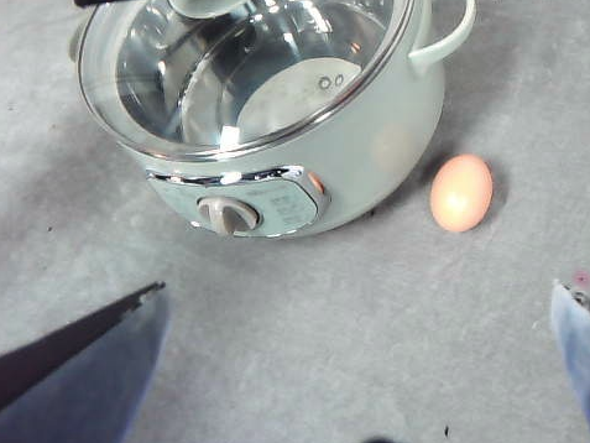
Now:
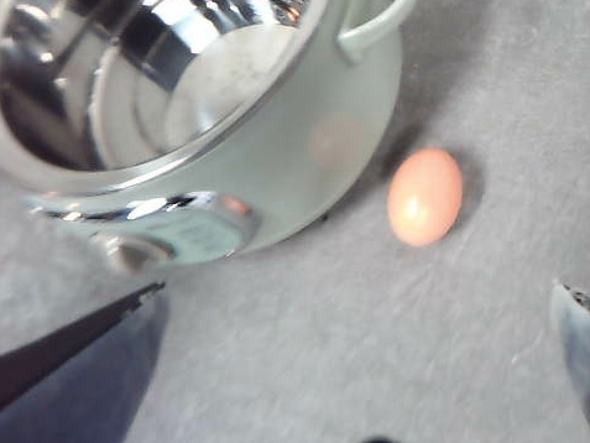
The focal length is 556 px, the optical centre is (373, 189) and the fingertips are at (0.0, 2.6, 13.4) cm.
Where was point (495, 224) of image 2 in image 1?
[518, 219]
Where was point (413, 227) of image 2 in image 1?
[452, 216]
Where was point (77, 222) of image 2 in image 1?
[181, 185]
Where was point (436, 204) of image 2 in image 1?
[472, 199]
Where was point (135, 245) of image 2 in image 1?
[235, 209]
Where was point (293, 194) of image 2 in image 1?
[358, 182]
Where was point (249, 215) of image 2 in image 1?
[324, 194]
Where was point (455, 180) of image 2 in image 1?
[487, 181]
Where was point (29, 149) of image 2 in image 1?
[136, 121]
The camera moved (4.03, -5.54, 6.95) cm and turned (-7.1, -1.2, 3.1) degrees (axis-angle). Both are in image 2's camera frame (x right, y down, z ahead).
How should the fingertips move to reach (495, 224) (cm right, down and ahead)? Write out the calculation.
Match in image 1: (518, 219)
Lens distortion: small
Corrected for the turn = (518, 219) rotated by (7.1, 1.2, -3.1) degrees = (530, 142)
Disparity in y = 142 − 224 = -82 px
Pixels from centre = 142 − 189 = -47 px
Depth = (focal length × move down − pixels from centre × move ahead) / disparity = (556 × (-5.54) − (-47) × 6.95) / (-82) = (-3080.24 − (-326.65)) / (-82) = -2753.59 / (-82) = 33.6 cm
Right of the camera = (x − centre x) × depth / focal length = (495 − 373) × 33.6 / 556 = 7.4 cm
Down from the camera = (y − centre y) × depth / focal length = (224 − 189) × 33.6 / 556 = 2.1 cm
From the fingertips = (right, down, depth) − fingertips = (7.4, 2.1, 33.6) − (0.0, 2.6, 13.4) = (7.4, -0.5, 20.2) cm
Between the fingers? no
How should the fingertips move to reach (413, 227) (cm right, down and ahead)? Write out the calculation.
Match in image 1: (452, 216)
Lens distortion: small
Corrected for the turn = (452, 216) rotated by (7.1, 1.2, -3.1) degrees = (464, 142)
Disparity in y = 142 − 227 = -85 px
Pixels from centre = 142 − 189 = -47 px
Depth = (focal length × move down − pixels from centre × move ahead) / disparity = (556 × (-5.54) − (-47) × 6.95) / (-85) = (-3080.24 − (-326.65)) / (-85) = -2753.59 / (-85) = 32.4 cm
Right of the camera = (x − centre x) × depth / focal length = (413 − 373) × 32.4 / 556 = 2.3 cm
Down from the camera = (y − centre y) × depth / focal length = (227 − 189) × 32.4 / 556 = 2.2 cm
From the fingertips = (right, down, depth) − fingertips = (2.3, 2.2, 32.4) − (0.0, 2.6, 13.4) = (2.3, -0.4, 19.0) cm
Between the fingers? no
